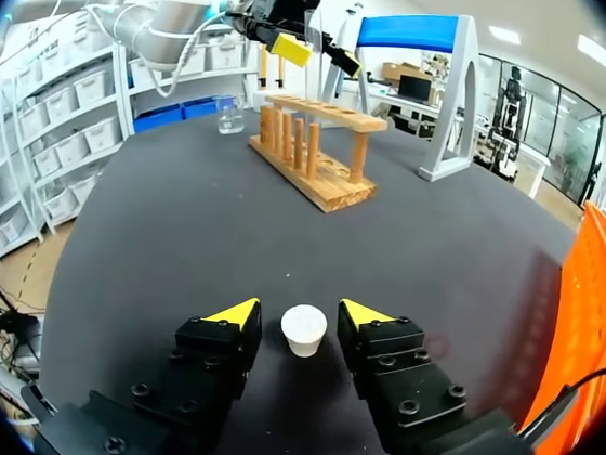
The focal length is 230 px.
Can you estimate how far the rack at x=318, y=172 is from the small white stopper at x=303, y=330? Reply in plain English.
Straight-line distance, the small white stopper at x=303, y=330 to the rack at x=318, y=172: 193 mm.
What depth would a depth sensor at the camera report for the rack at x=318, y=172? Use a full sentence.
Along the camera's viewing axis, the rack at x=318, y=172 is 256 mm out.
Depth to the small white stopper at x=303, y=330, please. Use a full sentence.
The camera is separated from the small white stopper at x=303, y=330 by 99 mm.
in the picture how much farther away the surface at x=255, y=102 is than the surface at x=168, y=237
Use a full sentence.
Relative to the camera, the surface at x=255, y=102 is deeper than the surface at x=168, y=237 by 446 mm.
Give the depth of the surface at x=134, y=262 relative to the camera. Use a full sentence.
In camera coordinates, the surface at x=134, y=262 has a depth of 157 mm.
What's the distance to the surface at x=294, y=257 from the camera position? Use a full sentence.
Relative to the camera, the surface at x=294, y=257 sits at a depth of 172 mm.
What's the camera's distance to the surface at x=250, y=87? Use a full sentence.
The distance from the camera to the surface at x=250, y=87 is 2016 mm.
